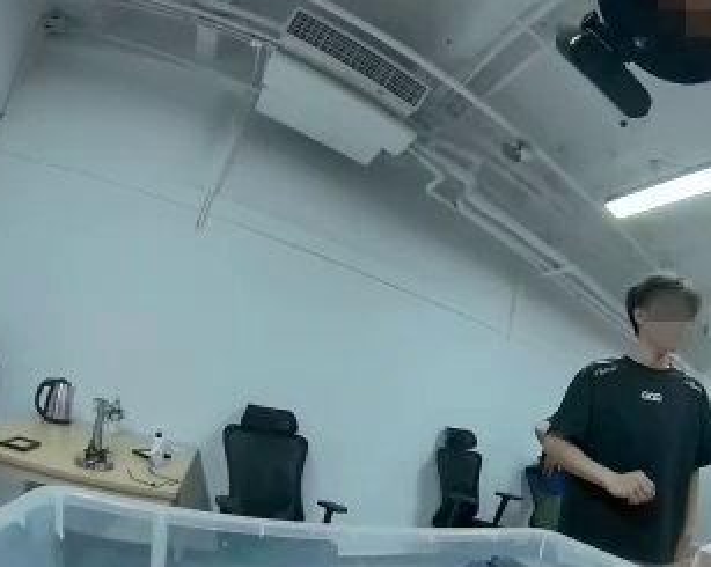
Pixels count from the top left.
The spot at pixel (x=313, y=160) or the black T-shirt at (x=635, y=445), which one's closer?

the black T-shirt at (x=635, y=445)

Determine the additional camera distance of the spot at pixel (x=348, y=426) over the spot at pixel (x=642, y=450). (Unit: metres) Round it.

1.7 metres

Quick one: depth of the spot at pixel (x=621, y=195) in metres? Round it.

1.9 metres

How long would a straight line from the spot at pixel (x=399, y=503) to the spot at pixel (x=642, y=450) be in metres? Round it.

2.1 metres

